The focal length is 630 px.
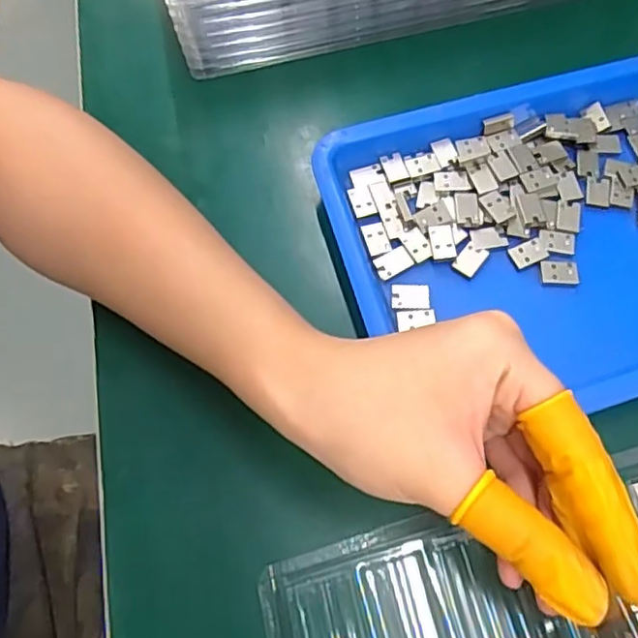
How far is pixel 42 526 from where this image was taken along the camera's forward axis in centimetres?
43.4

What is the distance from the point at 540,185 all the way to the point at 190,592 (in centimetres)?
24.5

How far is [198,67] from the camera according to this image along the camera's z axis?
0.373 m

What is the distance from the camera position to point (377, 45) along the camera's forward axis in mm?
381

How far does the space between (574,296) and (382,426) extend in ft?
0.485

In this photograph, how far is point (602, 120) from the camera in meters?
0.333

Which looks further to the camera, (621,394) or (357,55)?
(357,55)

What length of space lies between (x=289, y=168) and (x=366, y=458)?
0.189 m

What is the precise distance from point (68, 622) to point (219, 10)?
1.216 ft

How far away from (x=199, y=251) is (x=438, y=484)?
0.426ft

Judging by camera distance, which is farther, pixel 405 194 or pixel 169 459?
pixel 405 194

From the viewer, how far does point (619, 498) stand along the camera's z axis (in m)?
0.188

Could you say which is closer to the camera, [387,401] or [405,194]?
[387,401]

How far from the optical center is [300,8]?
0.347 meters

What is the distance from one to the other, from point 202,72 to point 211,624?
290 mm

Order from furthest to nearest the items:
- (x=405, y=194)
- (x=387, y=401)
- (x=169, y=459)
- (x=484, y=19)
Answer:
1. (x=484, y=19)
2. (x=405, y=194)
3. (x=169, y=459)
4. (x=387, y=401)

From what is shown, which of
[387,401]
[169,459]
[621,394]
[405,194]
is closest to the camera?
[387,401]

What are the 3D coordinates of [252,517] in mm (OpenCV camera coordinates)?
(-27, 81, 284)

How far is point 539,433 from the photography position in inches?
7.81

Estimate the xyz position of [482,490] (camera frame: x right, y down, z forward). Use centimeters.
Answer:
(5.0, 5.1, 20.0)

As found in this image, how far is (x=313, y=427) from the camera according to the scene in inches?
8.60

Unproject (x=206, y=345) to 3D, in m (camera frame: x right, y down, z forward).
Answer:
(-0.042, 0.009, 0.249)

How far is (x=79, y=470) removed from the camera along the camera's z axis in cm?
47.3
